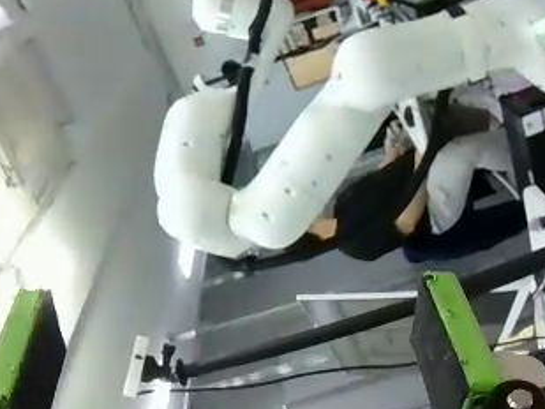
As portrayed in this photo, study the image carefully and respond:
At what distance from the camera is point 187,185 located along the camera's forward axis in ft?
3.33

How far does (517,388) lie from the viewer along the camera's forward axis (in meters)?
0.11

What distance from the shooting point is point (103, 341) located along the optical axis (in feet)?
10.34

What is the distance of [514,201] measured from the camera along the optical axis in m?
3.00

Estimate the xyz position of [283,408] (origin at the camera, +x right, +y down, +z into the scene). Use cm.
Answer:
(8.7, 129.7, 397.3)

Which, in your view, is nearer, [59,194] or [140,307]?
[59,194]

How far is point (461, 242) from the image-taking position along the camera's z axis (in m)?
3.12

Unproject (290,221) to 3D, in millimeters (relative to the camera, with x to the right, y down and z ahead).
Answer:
(27, 25, 956)

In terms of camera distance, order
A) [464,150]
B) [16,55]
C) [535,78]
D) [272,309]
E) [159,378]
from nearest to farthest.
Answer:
[159,378], [535,78], [464,150], [16,55], [272,309]

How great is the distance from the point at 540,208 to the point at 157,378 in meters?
0.78

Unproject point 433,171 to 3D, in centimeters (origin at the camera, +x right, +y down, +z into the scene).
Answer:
(71.4, -13.4, 280.3)

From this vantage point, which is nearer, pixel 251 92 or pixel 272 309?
pixel 251 92

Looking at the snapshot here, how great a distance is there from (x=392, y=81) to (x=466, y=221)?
91.25 inches

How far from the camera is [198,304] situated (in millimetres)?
4673

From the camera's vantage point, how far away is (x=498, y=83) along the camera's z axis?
2443 mm

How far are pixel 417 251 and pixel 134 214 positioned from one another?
71.34 inches

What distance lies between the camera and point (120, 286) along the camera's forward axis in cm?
353.0

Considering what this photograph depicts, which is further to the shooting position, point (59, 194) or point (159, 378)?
point (59, 194)

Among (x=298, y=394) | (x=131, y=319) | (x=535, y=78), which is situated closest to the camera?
(x=535, y=78)

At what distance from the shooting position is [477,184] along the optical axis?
118.60 inches

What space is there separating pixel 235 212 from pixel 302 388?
332.0 centimetres

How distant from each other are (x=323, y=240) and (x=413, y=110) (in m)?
0.84

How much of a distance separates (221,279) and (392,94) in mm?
4116
